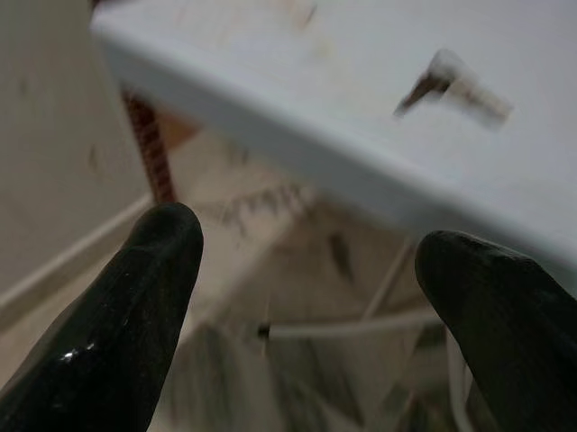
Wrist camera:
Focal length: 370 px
distance camera the spot at (411, 141)
Give it in meters. Round it. Tell me briefly. Close to 0.19 m.
How far away from the viewer does the spot at (360, 349) sit? Give it in meters. Round it. Answer in a sentence. It's about 0.84 m away.
Can you measure the spot at (356, 179) to the spot at (171, 82)? Give it in meters. Round it. Tell me briefly. ~0.13 m
